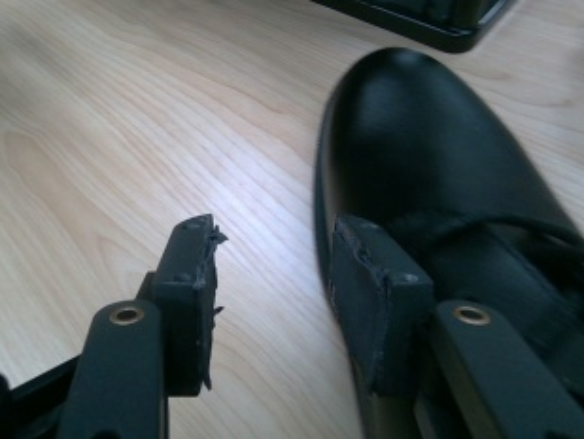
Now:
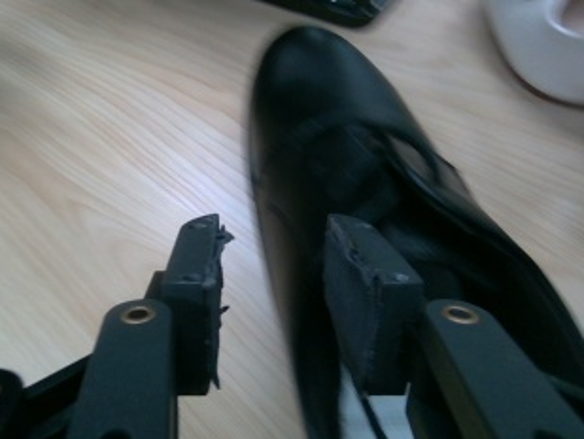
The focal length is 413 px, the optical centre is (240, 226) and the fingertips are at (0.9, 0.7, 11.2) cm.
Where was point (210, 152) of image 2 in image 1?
[266, 191]
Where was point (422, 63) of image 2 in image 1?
[539, 102]
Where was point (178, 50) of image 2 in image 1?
[232, 59]
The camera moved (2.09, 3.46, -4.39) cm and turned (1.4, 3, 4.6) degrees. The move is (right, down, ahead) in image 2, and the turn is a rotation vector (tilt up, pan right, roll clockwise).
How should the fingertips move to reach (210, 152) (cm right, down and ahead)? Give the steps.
Same point in image 1: (266, 191)
Lens distortion: small
Corrected for the turn = (266, 191) rotated by (-1.4, -3, -4.6) degrees = (242, 200)
Disparity in y = 200 − 152 = 48 px
Pixels from centre = 200 − 226 = -26 px
Depth = (focal length × move down − pixels from centre × move ahead) / disparity = (413 × 3.46 − (-26) × (-4.39)) / 48 = (1428.98 − 114.14) / 48 = 1314.84 / 48 = 27.4 cm
Right of the camera = (x − centre x) × depth / focal length = (210 − 240) × 27.4 / 413 = -2.0 cm
Down from the camera = (y − centre y) × depth / focal length = (152 − 226) × 27.4 / 413 = -4.9 cm
From the fingertips = (right, down, depth) − fingertips = (-2.0, -4.9, 27.4) − (0.9, 0.7, 11.2) = (-2.9, -5.6, 16.2) cm
Is that point where the fingertips would close? no
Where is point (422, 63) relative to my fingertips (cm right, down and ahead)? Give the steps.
Same point in image 1: (539, 102)
Lens distortion: small
Corrected for the turn = (539, 102) rotated by (-1.4, -3, -4.6) degrees = (495, 95)
Disparity in x = 495 − 422 = 73 px
Pixels from centre = 495 − 240 = 255 px
Depth = (focal length × move right − pixels from centre × move ahead) / disparity = (413 × 2.09 − 255 × (-4.39)) / 73 = (863.17 − (-1119.45)) / 73 = 1982.62 / 73 = 27.2 cm
Right of the camera = (x − centre x) × depth / focal length = (422 − 240) × 27.2 / 413 = 12.0 cm
Down from the camera = (y − centre y) × depth / focal length = (63 − 226) × 27.2 / 413 = -10.7 cm
From the fingertips = (right, down, depth) − fingertips = (12.0, -10.7, 27.2) − (0.9, 0.7, 11.2) = (11.1, -11.4, 16.0) cm
Is that point where the fingertips would close? no
